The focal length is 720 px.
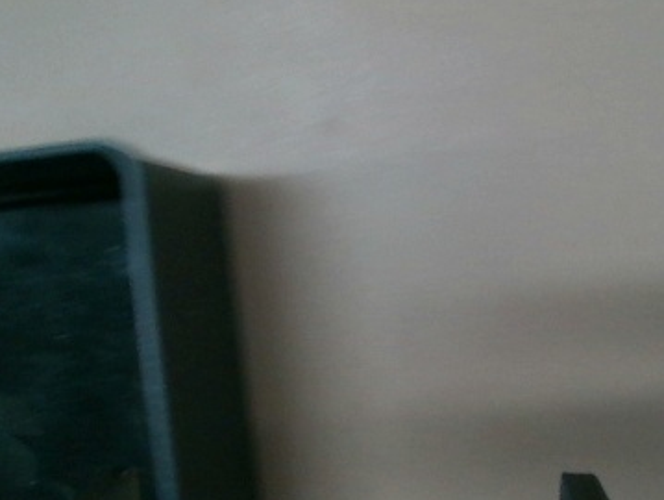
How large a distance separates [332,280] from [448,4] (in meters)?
0.141

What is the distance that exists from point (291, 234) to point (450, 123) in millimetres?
93

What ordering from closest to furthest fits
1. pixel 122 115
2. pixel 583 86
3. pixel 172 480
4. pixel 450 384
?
pixel 172 480
pixel 583 86
pixel 450 384
pixel 122 115

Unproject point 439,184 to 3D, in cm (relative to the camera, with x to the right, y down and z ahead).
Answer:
(5.1, -3.1, 33.1)

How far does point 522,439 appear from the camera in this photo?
326mm

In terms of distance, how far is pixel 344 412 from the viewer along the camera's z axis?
0.348 m

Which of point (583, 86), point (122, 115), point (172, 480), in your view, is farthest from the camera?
point (122, 115)

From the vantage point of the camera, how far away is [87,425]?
38.6 centimetres

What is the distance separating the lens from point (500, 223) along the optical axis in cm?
32.4

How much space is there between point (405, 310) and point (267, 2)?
0.162 metres

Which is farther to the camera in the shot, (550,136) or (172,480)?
(550,136)

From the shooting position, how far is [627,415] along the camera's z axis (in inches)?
12.29

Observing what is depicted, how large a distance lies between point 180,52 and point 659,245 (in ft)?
0.807

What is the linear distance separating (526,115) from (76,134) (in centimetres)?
22.6

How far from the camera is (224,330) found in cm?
34.1

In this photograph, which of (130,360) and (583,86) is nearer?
(583,86)

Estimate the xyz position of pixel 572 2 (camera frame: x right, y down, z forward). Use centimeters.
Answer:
(10.9, -11.2, 31.0)

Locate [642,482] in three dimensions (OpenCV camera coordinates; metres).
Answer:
(0.140, 0.105, 0.312)

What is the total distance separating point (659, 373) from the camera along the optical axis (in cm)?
30.8

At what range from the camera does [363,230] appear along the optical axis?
13.43 inches

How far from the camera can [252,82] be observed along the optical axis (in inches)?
13.84

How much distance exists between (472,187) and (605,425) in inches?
4.86

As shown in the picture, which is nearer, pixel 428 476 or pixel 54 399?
pixel 428 476
